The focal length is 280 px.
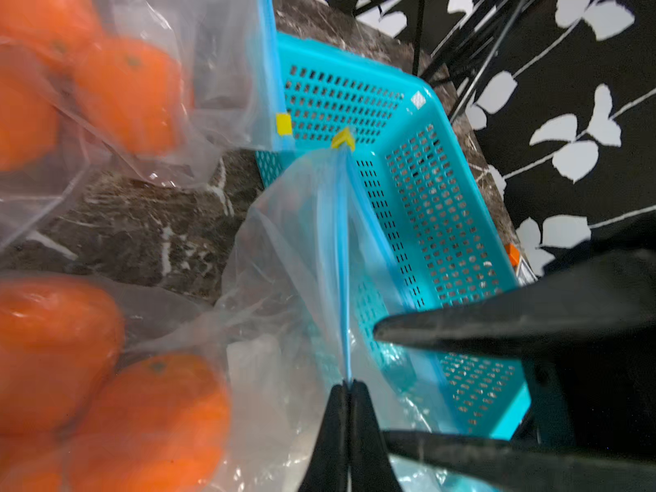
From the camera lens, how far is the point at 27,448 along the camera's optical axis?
14.0 cm

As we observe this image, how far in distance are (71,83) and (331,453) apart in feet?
0.820

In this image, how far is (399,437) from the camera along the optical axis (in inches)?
3.08

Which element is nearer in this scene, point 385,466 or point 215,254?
point 385,466

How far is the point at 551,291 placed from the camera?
0.263 feet

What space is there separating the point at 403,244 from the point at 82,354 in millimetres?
334

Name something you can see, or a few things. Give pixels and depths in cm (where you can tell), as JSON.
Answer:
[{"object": "yellow slider", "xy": [343, 140]}, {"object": "basket", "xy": [448, 178], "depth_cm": 35.1}, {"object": "worktop", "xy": [148, 229], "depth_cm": 23.0}, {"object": "zip-top bag", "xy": [290, 238]}]

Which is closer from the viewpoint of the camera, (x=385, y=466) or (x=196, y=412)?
(x=385, y=466)

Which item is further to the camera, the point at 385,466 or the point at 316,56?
the point at 316,56

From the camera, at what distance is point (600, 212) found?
1.809 feet

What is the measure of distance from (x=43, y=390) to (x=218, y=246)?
0.445 feet

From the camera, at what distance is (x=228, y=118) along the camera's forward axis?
183mm

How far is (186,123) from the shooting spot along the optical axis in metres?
0.208

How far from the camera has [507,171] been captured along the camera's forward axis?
2.251 ft

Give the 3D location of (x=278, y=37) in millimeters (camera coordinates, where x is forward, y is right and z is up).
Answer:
(224, -40, 159)

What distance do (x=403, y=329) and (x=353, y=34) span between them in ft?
1.847

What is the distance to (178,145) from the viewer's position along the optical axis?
214 mm

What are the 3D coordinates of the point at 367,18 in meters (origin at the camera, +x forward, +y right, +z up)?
(0.538, 0.080, 0.426)
